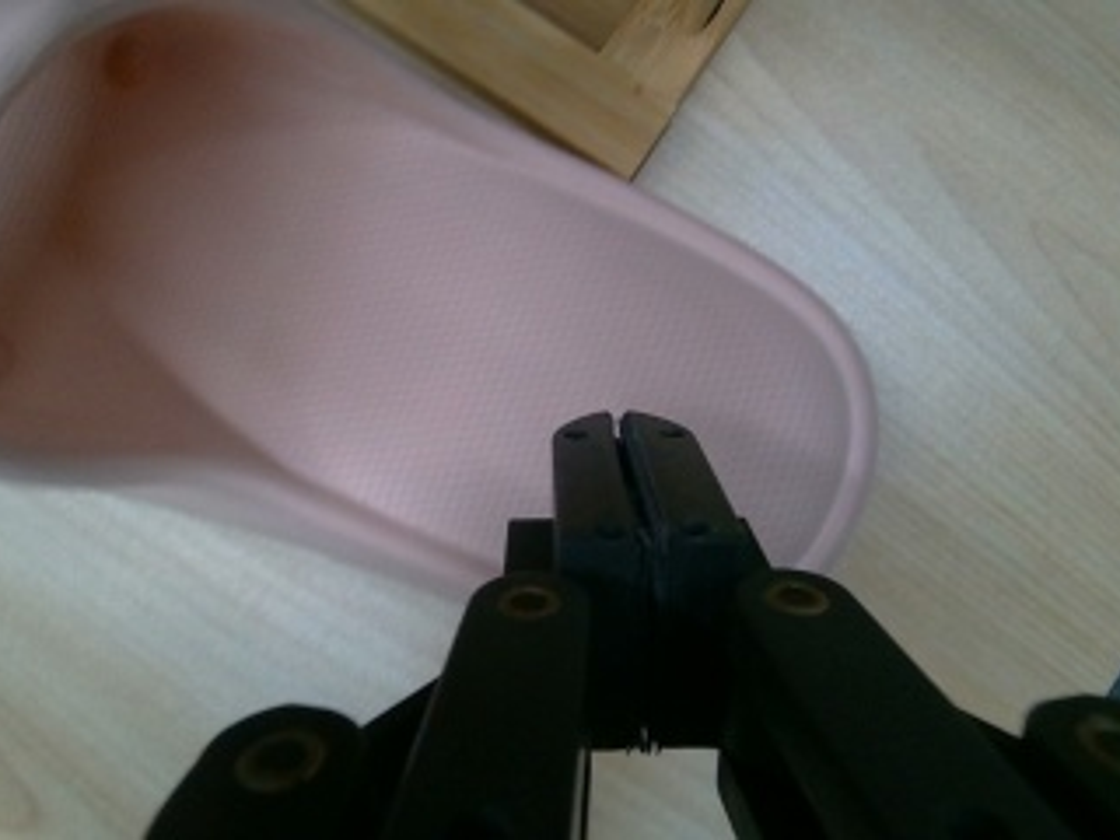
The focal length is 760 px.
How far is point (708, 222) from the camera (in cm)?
17.3
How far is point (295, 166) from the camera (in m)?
0.164
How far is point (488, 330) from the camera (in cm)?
16.5
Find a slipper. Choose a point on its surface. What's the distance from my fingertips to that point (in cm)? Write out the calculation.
Where the fingertips would meet: pixel (615, 464), depth ≈ 11.2 cm
Slipper: pixel (225, 285), depth ≈ 16.3 cm
Forward = object depth - fingertip depth = 16.3 - 11.2 = 5.1 cm
Right of the fingertips ≈ -7.9 cm
Down from the fingertips ≈ -3.5 cm
Distance = √(forward² + right² + down²) = √(5.1² + (-7.9)² + (-3.5)²) = 10.0 cm
